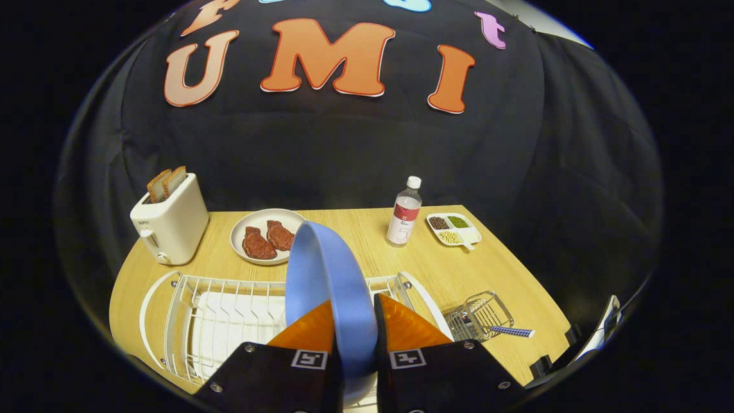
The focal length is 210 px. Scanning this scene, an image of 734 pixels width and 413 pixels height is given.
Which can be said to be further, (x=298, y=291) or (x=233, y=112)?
(x=233, y=112)

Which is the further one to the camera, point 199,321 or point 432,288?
point 432,288

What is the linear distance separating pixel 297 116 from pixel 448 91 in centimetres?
47.7

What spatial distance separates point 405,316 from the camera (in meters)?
0.101

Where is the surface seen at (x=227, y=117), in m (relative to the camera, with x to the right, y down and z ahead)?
(-0.392, -0.294, 0.449)

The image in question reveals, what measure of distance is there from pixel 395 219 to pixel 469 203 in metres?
0.539

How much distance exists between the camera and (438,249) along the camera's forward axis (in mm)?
514

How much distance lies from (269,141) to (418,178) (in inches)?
16.69

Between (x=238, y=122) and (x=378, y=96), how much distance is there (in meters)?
0.408

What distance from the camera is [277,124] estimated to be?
50.9 cm

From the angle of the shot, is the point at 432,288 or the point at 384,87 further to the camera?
the point at 384,87

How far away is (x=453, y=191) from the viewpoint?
2.592ft

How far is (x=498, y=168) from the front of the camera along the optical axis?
76.1cm

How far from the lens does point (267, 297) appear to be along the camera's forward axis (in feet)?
1.032

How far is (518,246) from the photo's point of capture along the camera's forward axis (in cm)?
81.8

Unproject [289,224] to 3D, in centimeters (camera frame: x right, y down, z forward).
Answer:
(-19.8, 5.2, 50.8)

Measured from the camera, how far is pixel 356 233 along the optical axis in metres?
0.538

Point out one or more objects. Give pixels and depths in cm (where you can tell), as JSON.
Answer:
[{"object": "small wire basket", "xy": [478, 314]}, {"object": "clear bottle", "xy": [404, 213]}, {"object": "white wire dish rack", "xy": [223, 317]}, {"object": "spoon", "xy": [511, 331]}, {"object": "pale dish", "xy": [242, 227], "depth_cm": 45.9}, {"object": "wooden table", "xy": [454, 272], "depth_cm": 44.0}]
